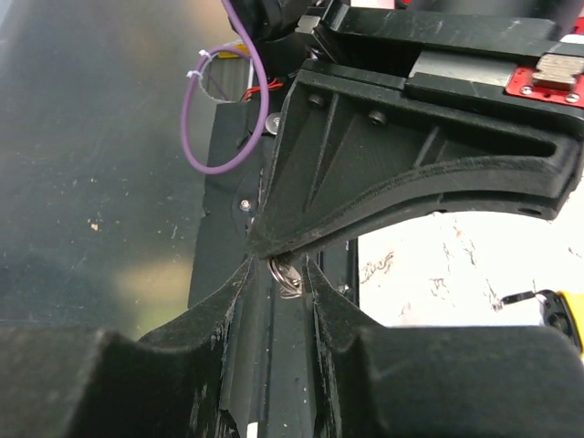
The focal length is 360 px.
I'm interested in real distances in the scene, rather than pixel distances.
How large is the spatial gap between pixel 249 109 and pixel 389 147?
1.022 feet

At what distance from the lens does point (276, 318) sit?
32.3cm

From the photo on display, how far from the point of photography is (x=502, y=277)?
307 mm

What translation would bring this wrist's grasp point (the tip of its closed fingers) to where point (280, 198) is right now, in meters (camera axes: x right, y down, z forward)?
(0.000, -0.029, 0.007)

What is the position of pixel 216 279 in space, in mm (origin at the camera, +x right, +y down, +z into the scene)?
(-74, 56, 343)

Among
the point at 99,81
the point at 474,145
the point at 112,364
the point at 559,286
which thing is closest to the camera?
the point at 112,364

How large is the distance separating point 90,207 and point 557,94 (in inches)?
16.86

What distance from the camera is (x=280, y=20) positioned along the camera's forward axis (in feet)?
1.051

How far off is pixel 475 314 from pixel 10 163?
0.549 metres

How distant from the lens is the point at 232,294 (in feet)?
0.342

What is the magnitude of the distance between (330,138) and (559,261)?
28.0 centimetres

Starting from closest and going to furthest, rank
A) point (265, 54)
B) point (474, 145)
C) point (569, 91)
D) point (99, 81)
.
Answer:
point (569, 91)
point (474, 145)
point (265, 54)
point (99, 81)

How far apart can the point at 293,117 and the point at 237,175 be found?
9.53 inches

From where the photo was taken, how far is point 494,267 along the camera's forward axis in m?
0.311

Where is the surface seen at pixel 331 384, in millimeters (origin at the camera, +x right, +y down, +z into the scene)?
(5, 24, 52)

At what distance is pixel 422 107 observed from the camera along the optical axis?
111 millimetres

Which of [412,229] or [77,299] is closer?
[412,229]

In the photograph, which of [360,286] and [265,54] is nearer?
[360,286]

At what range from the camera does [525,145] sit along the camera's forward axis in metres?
0.096

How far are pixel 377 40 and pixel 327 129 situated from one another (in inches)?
1.35

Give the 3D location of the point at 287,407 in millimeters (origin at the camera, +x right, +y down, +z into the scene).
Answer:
(-5, 155, 295)

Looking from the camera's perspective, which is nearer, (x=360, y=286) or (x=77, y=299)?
(x=360, y=286)

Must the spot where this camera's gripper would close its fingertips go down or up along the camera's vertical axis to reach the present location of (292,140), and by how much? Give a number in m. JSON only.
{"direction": "up", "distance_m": 0.054}

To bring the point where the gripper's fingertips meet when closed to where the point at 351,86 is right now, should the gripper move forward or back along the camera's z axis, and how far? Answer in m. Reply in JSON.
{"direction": "back", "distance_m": 0.021}

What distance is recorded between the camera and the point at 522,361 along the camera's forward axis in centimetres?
3.2

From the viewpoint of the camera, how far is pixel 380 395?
3.5cm

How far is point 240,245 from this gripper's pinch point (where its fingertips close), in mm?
208
